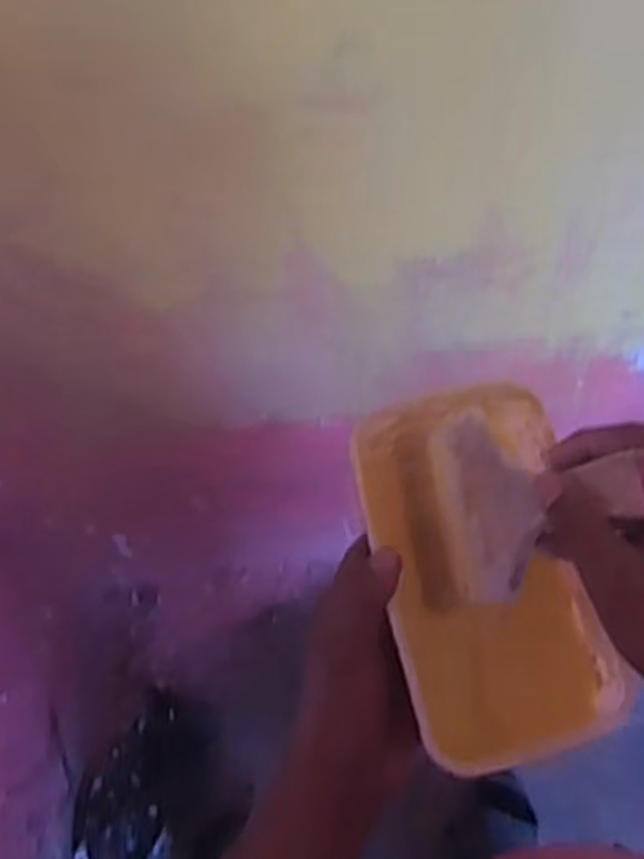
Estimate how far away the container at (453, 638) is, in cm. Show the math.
Edges: (440, 394), (542, 760)
True span ≈ 19.9 cm
Apparent span = √((542 − 440)² + (760 − 394)²) = 380 px
Focal length ≈ 910 px
Distance = focal length × true span ÷ apparent span = 910 × 19.9 ÷ 380 = 47.7 cm
